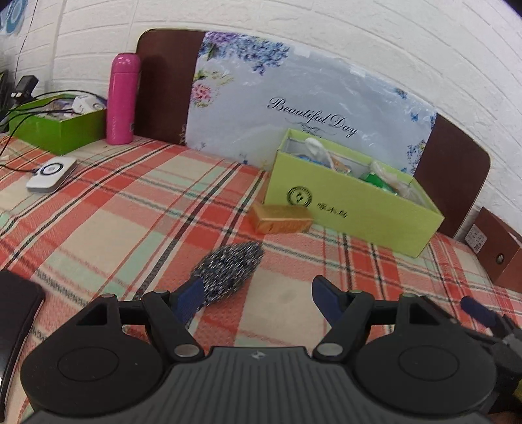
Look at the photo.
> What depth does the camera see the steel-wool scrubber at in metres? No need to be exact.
0.20 meters
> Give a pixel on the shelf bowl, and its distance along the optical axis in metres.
Not in frame
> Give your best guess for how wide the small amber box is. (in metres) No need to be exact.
0.04 meters
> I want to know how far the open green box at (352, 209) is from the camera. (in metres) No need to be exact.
0.33 meters
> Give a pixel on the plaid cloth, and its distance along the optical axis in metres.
(130, 209), 0.28 meters
